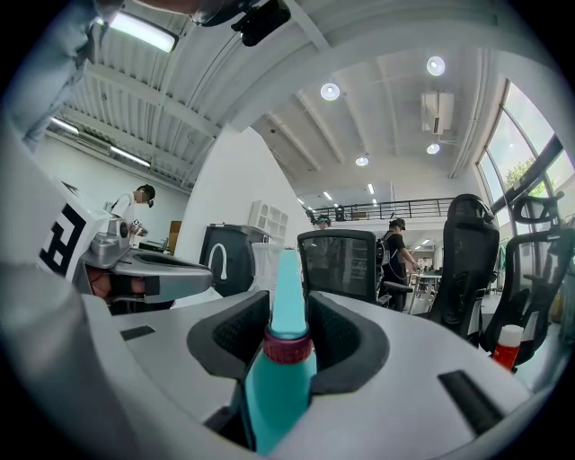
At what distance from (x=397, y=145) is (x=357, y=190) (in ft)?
8.689

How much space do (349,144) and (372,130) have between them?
1.186 meters

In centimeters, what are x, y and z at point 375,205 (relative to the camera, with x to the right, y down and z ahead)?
(359.1, -93.0, 502.1)

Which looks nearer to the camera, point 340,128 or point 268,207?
point 268,207

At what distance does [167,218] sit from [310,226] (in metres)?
4.739

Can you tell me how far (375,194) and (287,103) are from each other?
540.6 cm

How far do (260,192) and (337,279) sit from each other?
270.4 cm

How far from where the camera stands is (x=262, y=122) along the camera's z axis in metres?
4.553

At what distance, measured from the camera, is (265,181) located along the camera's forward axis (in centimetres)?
314.8

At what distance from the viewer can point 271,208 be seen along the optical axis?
3.052m

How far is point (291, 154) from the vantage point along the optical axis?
605.9cm

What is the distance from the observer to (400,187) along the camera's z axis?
427.1cm

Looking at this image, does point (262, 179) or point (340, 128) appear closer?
point (262, 179)

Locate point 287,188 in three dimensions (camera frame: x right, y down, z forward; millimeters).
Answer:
(6, -1163, 3904)

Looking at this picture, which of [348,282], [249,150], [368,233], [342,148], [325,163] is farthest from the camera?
[325,163]

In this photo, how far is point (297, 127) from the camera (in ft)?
15.728

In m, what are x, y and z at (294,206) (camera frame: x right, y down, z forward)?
(0.195, -0.654, 4.068)

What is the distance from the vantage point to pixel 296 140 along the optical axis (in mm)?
5345

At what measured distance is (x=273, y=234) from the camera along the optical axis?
121.10 inches

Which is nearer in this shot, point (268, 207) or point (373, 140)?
point (268, 207)

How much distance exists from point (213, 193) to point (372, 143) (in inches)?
229.16

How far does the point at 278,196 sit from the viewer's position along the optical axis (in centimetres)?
349.1

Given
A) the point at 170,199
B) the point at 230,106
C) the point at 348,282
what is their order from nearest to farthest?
1. the point at 348,282
2. the point at 230,106
3. the point at 170,199
